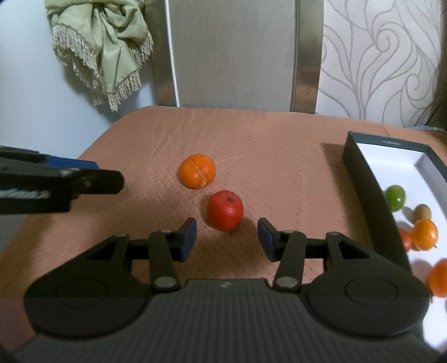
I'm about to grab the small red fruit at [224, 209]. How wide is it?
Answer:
It measures about 3.3 cm.
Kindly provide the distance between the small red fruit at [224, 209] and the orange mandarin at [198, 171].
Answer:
About 6.2 cm apart.
